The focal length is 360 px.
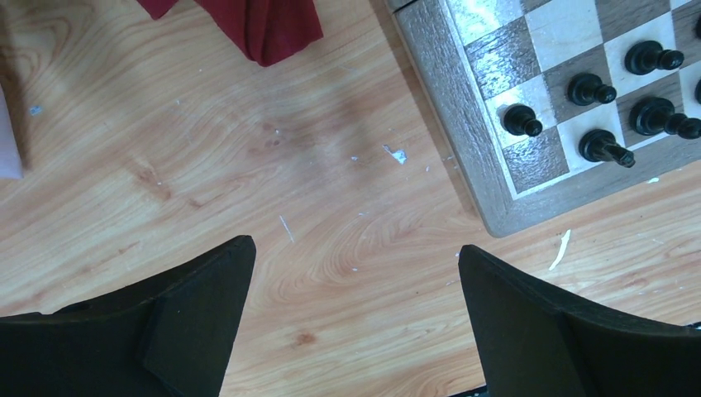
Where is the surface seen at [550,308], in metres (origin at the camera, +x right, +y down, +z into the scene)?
(0.044, 0.024, 0.080)

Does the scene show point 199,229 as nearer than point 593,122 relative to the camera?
No

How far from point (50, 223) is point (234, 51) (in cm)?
19.3

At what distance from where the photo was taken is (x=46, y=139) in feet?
0.760

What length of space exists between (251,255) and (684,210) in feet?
0.912

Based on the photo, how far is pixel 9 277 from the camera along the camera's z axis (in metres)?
0.281

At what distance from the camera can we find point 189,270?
10.2 centimetres

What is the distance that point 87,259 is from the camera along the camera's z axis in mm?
271

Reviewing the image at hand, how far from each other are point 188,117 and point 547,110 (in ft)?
0.688

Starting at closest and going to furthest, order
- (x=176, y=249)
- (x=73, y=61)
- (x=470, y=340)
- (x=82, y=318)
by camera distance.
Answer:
(x=82, y=318)
(x=73, y=61)
(x=176, y=249)
(x=470, y=340)

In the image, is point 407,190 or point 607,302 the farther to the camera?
point 607,302

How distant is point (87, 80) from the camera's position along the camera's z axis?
0.215m

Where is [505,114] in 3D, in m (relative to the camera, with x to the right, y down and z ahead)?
(0.079, -0.046, 0.188)

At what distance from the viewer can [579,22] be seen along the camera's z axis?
6.66 inches

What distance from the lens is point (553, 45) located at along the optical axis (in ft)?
0.568

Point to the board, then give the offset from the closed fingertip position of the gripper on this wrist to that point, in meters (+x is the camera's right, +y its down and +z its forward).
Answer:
(463, 141), offset (0.059, -0.052, 0.046)

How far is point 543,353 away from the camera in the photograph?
8.0 centimetres

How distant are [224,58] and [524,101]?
16.9 cm
